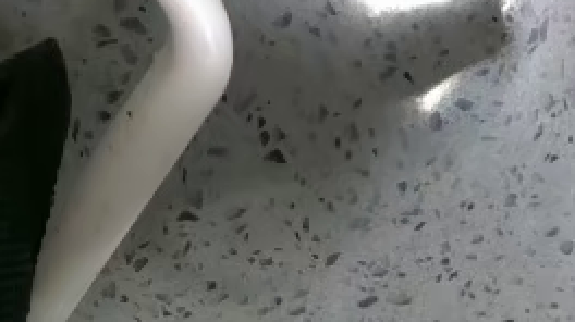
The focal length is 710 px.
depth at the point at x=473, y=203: 16 cm
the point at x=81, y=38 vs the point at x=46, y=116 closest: the point at x=46, y=116
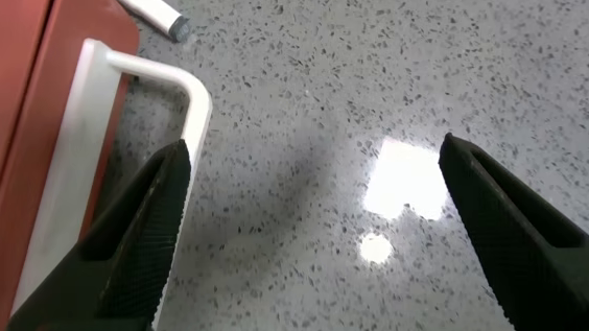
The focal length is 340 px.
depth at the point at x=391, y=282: 21 cm
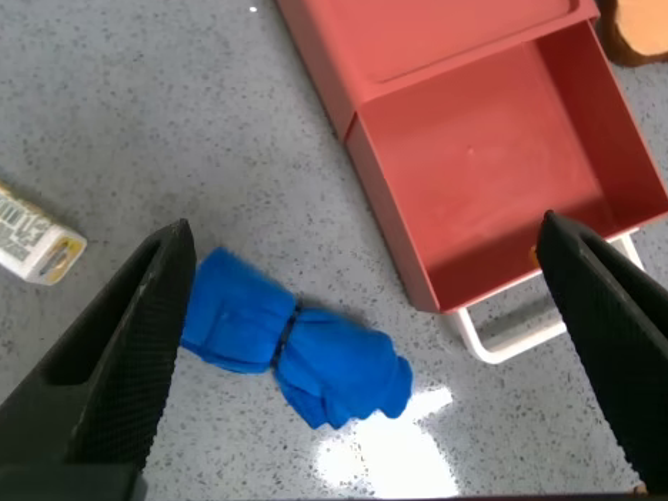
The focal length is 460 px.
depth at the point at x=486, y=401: 36 cm
